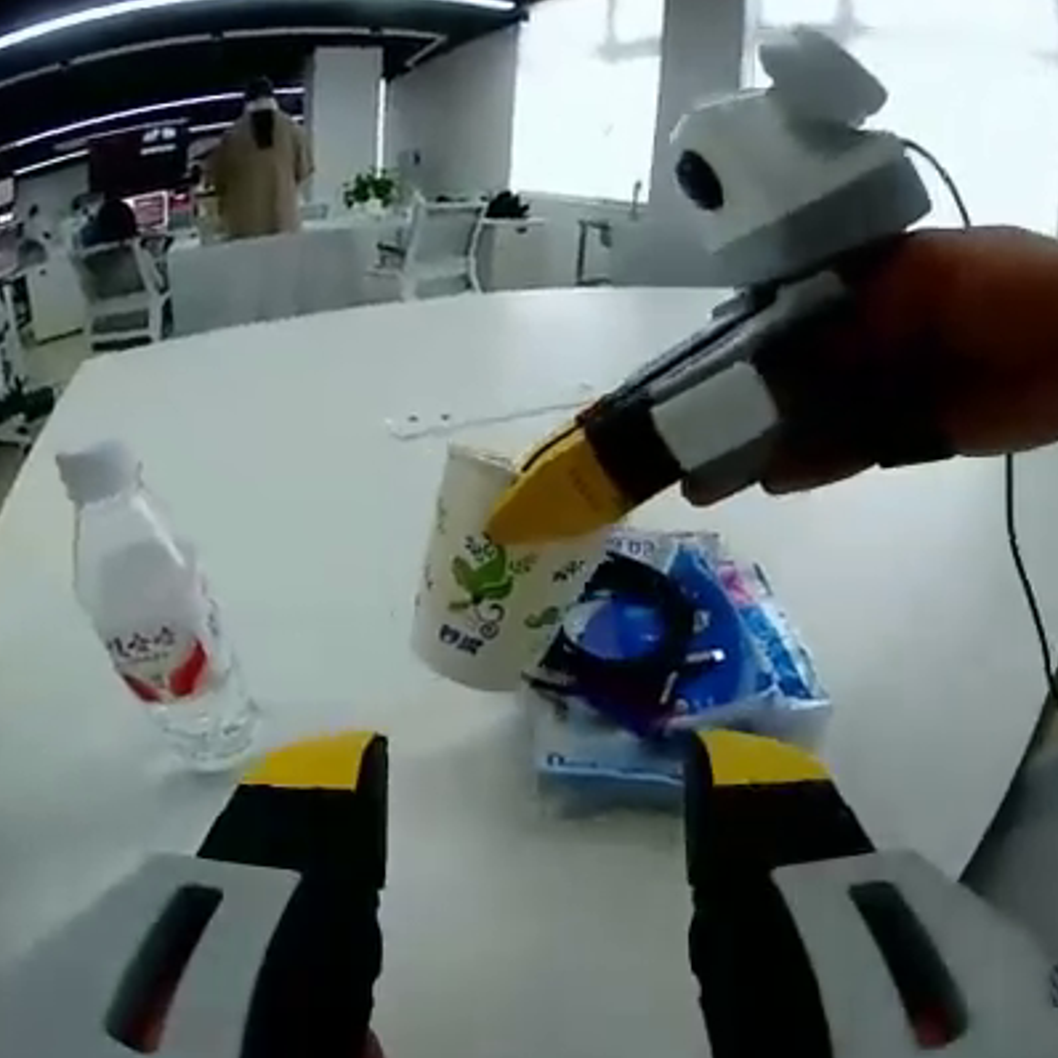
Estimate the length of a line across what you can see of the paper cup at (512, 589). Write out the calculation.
Physical span ≈ 5.6 cm
Endpoints: (428, 537), (559, 618)
Apparent span = √((559 - 428)² + (618 - 537)²) = 154 px
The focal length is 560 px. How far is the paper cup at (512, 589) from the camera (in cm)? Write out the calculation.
Depth = focal length × physical span / apparent span = 560 × 5.6 / 154 = 20.4 cm
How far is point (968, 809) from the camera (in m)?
0.207
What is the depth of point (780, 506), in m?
0.477
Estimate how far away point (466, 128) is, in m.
4.631
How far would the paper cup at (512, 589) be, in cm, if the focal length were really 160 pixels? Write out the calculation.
Depth = focal length × physical span / apparent span = 160 × 5.6 / 154 = 5.8 cm
